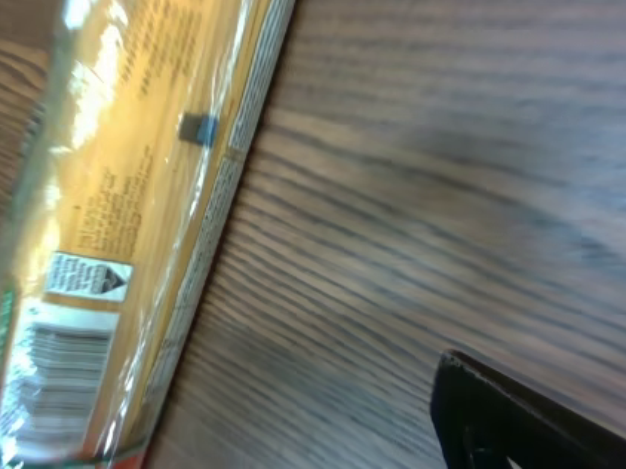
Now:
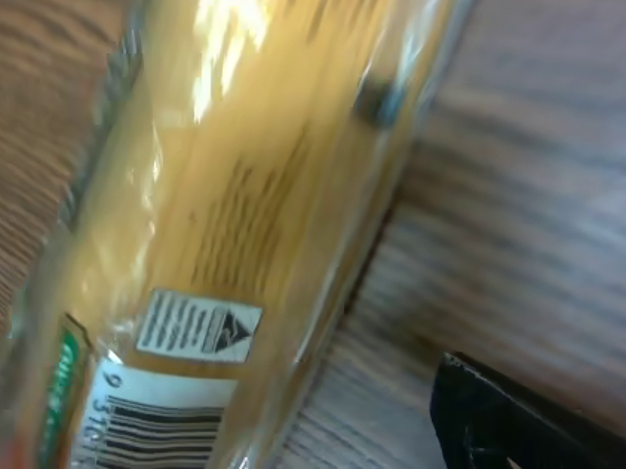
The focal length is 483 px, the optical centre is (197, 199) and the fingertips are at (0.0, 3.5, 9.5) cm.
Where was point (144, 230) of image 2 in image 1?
[46, 216]
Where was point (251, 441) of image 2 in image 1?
[134, 354]
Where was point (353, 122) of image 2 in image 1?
[183, 143]
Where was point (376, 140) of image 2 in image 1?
[202, 153]
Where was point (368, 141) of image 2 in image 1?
[197, 154]
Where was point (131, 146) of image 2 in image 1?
[39, 166]
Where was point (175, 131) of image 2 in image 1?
[61, 156]
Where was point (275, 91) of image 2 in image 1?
[122, 129]
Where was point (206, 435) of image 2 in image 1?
[99, 347]
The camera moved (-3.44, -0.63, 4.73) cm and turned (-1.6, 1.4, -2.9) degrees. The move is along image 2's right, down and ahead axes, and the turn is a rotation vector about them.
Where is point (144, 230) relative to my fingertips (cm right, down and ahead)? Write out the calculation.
Match in image 1: (46, 216)
Lens distortion: small
Without the rotation = (46, 216) rotated by (1.6, -1.4, 2.9) degrees = (33, 195)
Shift in x = 33 - 144 = -111 px
Pixels from centre = 33 - 197 = -164 px
Depth = (focal length × move right - pixels from centre × move ahead) / shift = (483 × (-3.44) - (-164) × 4.73) / (-111) = (-1661.52 - (-775.72)) / (-111) = -885.8 / (-111) = 8.0 cm
Right of the camera = (x - centre x) × depth / focal length = (144 - 197) × 8.0 / 483 = -0.9 cm
Down from the camera = (y - centre y) × depth / focal length = (230 - 199) × 8.0 / 483 = 0.5 cm
From the fingertips = (right, down, depth) - fingertips = (-0.9, 0.5, 8.0) - (0.0, 3.5, 9.5) = (-0.9, -3.0, -1.5) cm
Between the fingers? no
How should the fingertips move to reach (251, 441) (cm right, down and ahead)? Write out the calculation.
Match in image 1: (134, 354)
Lens distortion: small
Without the rotation = (134, 354) rotated by (1.6, -1.4, 2.9) degrees = (115, 336)
Shift in x = 115 - 251 = -136 px
Pixels from centre = 115 - 197 = -82 px
Depth = (focal length × move right - pixels from centre × move ahead) / shift = (483 × (-3.44) - (-82) × 4.73) / (-136) = (-1661.52 - (-387.86)) / (-136) = -1273.66 / (-136) = 9.4 cm
Right of the camera = (x - centre x) × depth / focal length = (251 - 197) × 9.4 / 483 = 1.1 cm
Down from the camera = (y - centre y) × depth / focal length = (441 - 199) × 9.4 / 483 = 4.7 cm
From the fingertips = (right, down, depth) - fingertips = (1.1, 4.7, 9.4) - (0.0, 3.5, 9.5) = (1.1, 1.2, -0.1) cm
Between the fingers? maybe
